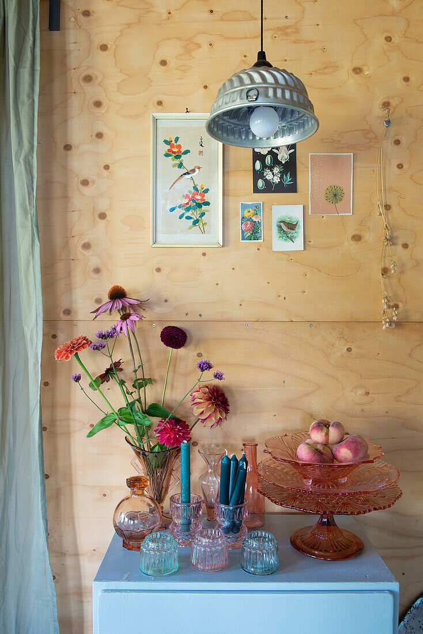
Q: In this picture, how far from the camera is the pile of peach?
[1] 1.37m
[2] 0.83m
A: [1] 1.37m
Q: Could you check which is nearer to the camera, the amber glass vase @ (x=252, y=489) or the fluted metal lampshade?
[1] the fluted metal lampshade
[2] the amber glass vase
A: [1] the fluted metal lampshade
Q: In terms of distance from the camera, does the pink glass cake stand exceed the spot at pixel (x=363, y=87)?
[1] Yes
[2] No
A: [2] No
